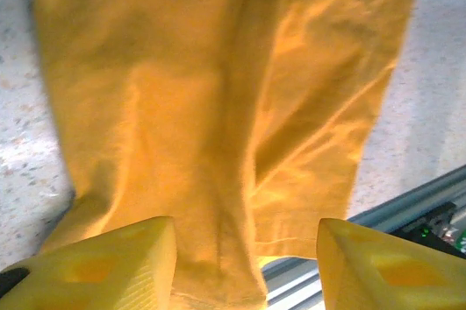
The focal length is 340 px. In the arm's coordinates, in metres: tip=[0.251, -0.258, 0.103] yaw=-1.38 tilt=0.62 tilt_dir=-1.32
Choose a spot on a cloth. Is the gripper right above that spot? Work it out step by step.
Cloth: pixel (225, 76)
Spot straight below the gripper: (139, 121)
Error right in the image ≈ 0.044 m
Error up in the image ≈ 0.014 m
Image right, in the arm's axes = (cos(yaw), sin(yaw)) = (cos(-1.38), sin(-1.38)) = (0.190, -0.982)
Image up, in the arm's axes = (-sin(yaw), cos(yaw)) = (0.982, 0.190)
Move = error right × image right + error up × image up = 0.044 × (0.190, -0.982) + 0.014 × (0.982, 0.190) = (0.022, -0.041) m
Target = tip + move = (0.251, -0.258) + (0.022, -0.041) = (0.273, -0.299) m
Distance to move = √(0.022² + (-0.041)²) = 0.047 m
Lined up (within 0.02 m)? 0.047 ≥ 0.02, so no
